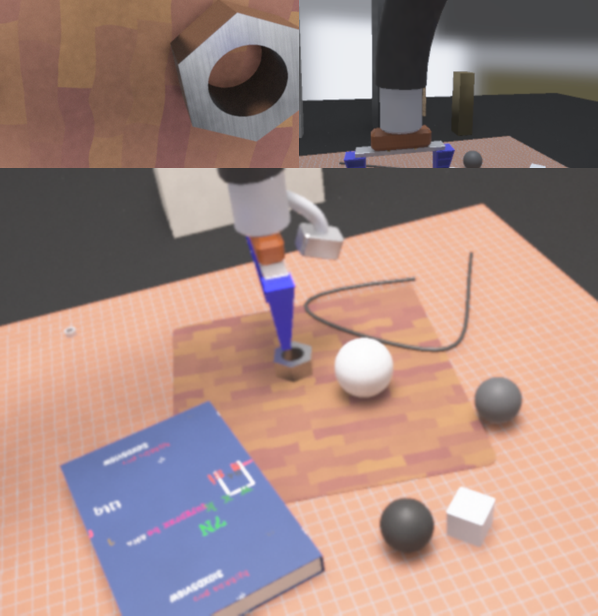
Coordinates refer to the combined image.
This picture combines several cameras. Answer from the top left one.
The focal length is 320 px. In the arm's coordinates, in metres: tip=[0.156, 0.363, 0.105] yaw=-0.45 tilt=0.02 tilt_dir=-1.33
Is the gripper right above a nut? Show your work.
Nut: pixel (260, 92)
Where the gripper would land: (131, 75)
Gap right in the image ≈ 0.044 m
Gap up in the image ≈ -0.002 m
Image right, in the arm's axes = (cos(yaw), sin(yaw)) = (cos(-0.45), sin(-0.45)) = (0.900, -0.435)
Image up, in the arm's axes = (-sin(yaw), cos(yaw)) = (0.435, 0.900)
Move = gap right * image right + gap up * image up = 0.044 * (0.900, -0.435) + (-0.002) * (0.435, 0.900) = (0.039, -0.021) m
Goal = tip + move = (0.156, 0.363) + (0.039, -0.021) = (0.195, 0.342) m
Length of the move = sqrt(0.039^2 + (-0.021)^2) = 0.044 m
Lined up (within 0.02 m)? 0.044 >= 0.02, so no
